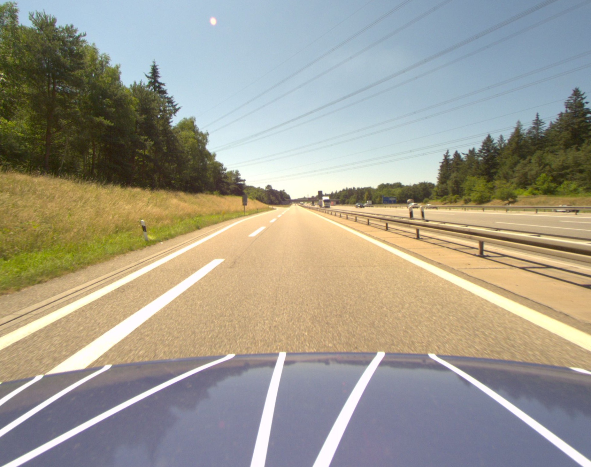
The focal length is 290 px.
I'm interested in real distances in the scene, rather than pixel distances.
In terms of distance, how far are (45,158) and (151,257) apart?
69.5ft

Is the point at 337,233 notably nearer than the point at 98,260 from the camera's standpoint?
No

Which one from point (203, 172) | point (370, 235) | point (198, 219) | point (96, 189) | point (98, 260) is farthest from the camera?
point (203, 172)

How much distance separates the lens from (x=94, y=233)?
11143 mm

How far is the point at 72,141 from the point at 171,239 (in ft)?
59.9

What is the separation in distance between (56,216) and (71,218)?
1.89 ft

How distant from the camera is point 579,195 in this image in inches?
2679

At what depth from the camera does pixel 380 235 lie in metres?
14.2

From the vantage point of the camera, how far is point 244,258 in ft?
30.0

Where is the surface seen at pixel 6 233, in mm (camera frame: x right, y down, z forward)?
(-8043, -9, 7737)

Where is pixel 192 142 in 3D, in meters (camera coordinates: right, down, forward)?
(-18.10, -15.83, 48.48)

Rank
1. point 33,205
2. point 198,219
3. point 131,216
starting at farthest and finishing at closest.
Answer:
point 198,219, point 131,216, point 33,205

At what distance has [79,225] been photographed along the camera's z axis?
1115cm

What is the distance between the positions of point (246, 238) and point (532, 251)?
36.7 ft

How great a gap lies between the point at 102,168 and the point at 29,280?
76.4 ft

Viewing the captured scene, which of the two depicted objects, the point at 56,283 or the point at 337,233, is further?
the point at 337,233

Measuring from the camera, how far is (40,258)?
7712 mm

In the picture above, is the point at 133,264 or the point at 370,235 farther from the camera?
the point at 370,235

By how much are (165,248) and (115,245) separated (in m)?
1.71

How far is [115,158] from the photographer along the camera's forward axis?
28226 mm

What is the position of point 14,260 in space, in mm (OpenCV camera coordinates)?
(-7199, 673, 7182)

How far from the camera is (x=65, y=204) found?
12.3 meters

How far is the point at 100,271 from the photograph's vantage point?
7574mm
